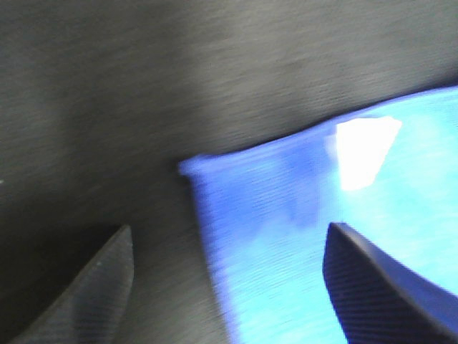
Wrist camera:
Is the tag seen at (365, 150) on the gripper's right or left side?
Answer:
right
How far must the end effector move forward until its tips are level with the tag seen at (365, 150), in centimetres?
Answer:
3.7
